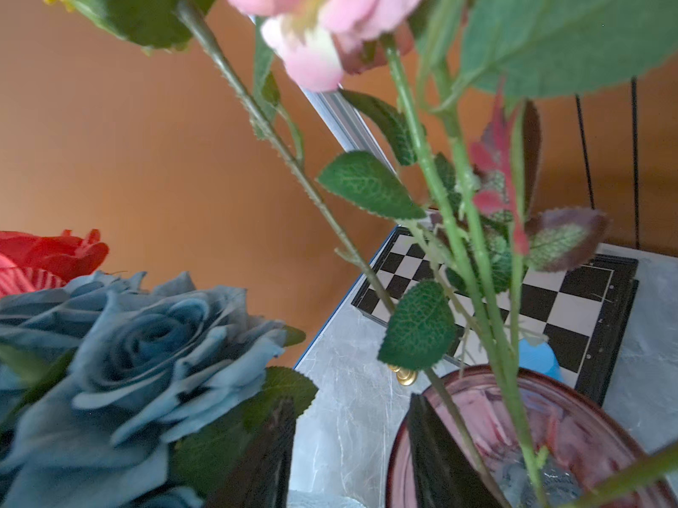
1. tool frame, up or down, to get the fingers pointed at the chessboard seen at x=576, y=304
Down
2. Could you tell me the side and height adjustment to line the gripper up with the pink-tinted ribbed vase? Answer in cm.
Right: 8.9 cm and down: 2.1 cm
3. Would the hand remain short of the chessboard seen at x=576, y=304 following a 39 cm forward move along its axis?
Nope
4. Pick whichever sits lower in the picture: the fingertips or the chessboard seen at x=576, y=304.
The fingertips
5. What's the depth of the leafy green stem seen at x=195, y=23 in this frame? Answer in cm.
10.8 cm
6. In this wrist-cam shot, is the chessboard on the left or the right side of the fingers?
Right
